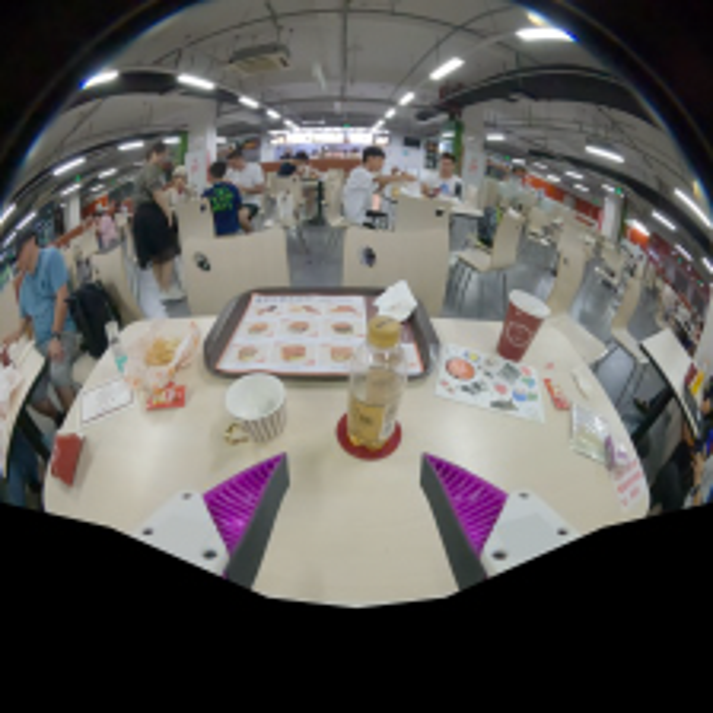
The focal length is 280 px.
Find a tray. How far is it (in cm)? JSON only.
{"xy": [418, 329], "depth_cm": 53.4}
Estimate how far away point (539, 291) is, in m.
2.920
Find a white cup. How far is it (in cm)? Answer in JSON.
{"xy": [259, 402], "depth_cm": 37.3}
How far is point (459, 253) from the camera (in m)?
1.924
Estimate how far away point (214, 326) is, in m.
0.501
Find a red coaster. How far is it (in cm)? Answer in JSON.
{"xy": [396, 440], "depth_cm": 36.3}
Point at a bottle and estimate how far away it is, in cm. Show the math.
Position in the image: (377, 383)
Edge pixels: (350, 381), (401, 385)
Size in pixels = sqrt((401 - 350)**2 + (385 - 381)**2) = 51 px
True size ~ 4.9 cm
Depth = focal length * true size / size in pixels = 280 * 4.9 / 51 = 26.9 cm
